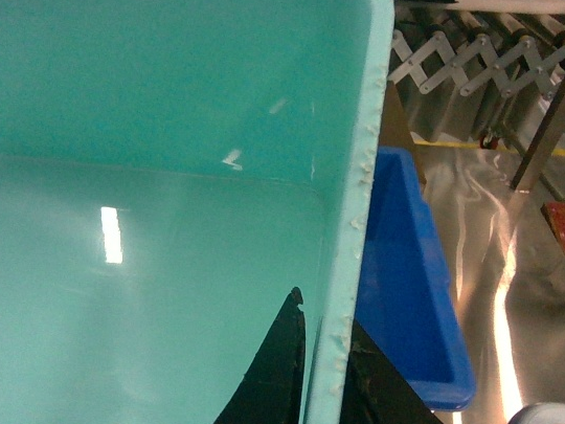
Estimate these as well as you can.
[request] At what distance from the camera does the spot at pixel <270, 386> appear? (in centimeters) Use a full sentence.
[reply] From the viewpoint of this photo, the spot at pixel <270, 386> is 7.0 cm away.
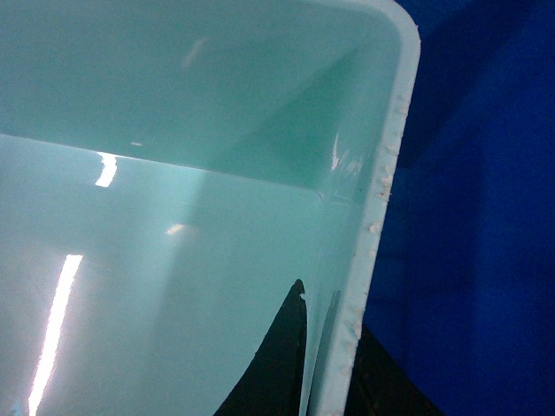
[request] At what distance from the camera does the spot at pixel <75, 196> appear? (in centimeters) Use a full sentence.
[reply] From the viewpoint of this photo, the spot at pixel <75, 196> is 16.5 cm away.
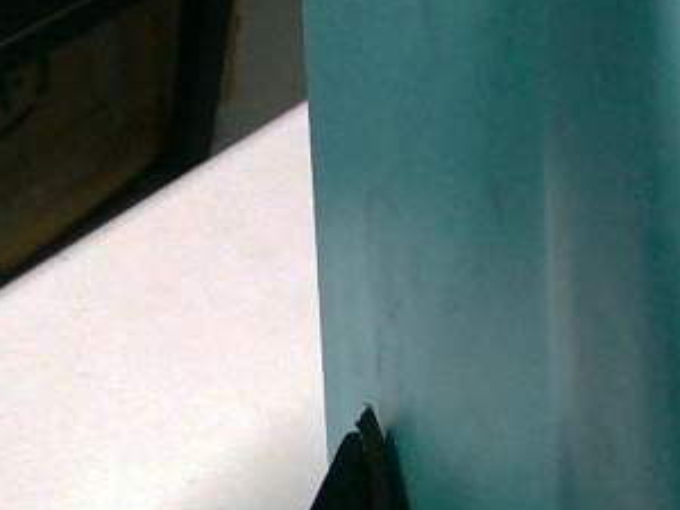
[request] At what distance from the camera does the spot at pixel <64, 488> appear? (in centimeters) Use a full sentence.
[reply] From the viewpoint of this photo, the spot at pixel <64, 488> is 32.0 cm away.
